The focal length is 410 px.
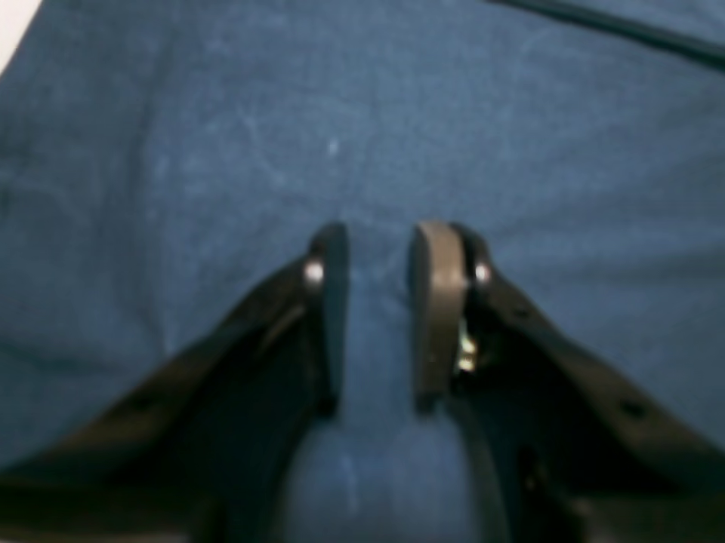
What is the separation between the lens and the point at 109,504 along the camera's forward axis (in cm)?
4.1

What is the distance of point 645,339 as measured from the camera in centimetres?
12.0

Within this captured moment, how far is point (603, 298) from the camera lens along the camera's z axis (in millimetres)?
125

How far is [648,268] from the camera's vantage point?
125 mm

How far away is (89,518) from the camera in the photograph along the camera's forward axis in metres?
0.040
